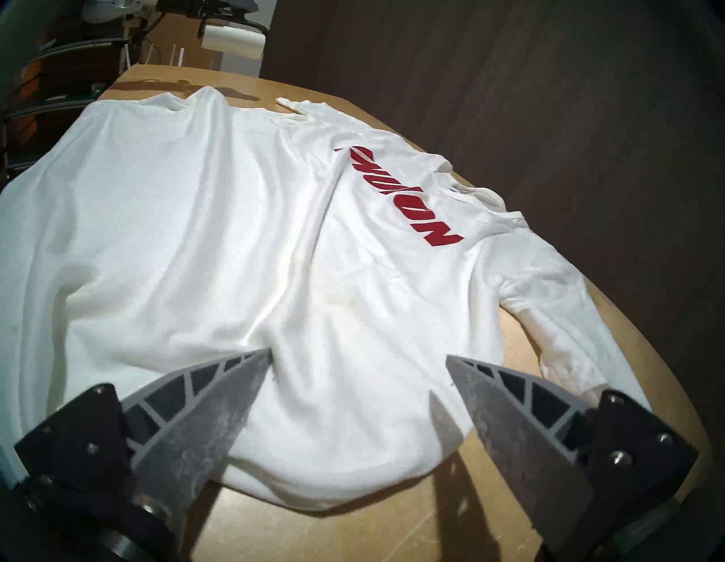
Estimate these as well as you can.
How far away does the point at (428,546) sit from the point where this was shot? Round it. I'd say 9cm.
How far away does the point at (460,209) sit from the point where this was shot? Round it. I'd say 36cm.
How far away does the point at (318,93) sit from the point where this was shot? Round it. I'd say 73cm.
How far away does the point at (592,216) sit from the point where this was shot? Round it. I'd say 80cm.
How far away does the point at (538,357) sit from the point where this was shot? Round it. I'd say 19cm.
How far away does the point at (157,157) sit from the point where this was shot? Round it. I'd say 20cm.
